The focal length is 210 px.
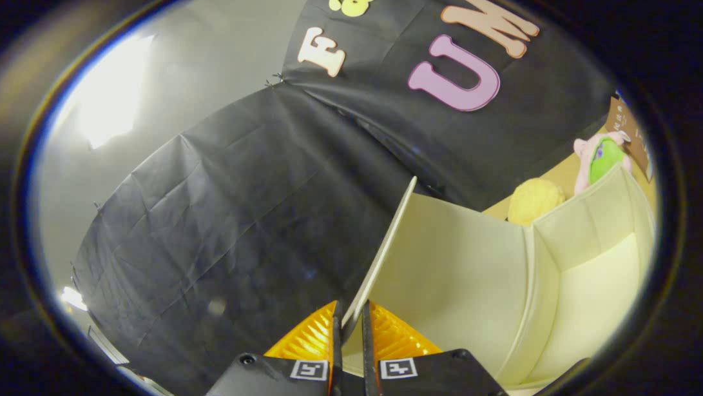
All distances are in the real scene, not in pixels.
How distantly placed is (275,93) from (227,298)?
1.303m

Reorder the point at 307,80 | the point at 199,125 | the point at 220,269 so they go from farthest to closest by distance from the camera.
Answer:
the point at 307,80, the point at 199,125, the point at 220,269

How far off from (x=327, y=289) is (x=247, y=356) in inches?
25.54

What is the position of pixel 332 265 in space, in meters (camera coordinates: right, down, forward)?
(-0.066, 0.265, 0.694)

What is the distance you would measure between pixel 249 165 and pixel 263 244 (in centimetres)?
40.5

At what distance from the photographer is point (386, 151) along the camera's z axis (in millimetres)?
1025

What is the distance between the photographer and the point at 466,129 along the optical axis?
750mm

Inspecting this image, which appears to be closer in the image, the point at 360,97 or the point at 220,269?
the point at 220,269

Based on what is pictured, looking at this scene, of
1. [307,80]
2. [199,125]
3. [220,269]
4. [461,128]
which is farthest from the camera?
[307,80]

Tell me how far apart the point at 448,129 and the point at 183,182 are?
1183mm

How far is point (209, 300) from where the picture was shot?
1.671 feet

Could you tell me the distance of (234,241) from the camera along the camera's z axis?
0.653m

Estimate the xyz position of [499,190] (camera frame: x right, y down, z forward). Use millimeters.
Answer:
(657, -57, 777)

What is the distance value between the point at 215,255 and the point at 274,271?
232mm

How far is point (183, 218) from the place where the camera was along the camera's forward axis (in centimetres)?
64.1

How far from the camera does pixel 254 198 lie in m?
0.760

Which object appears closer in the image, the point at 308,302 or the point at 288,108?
the point at 308,302

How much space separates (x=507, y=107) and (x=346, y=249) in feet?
2.888

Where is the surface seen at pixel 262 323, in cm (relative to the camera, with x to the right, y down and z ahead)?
(-29.3, 45.3, 52.2)

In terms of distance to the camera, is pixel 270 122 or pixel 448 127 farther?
pixel 270 122

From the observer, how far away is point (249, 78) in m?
1.115

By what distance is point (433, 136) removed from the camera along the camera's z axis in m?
0.877

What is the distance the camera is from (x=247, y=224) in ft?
2.296
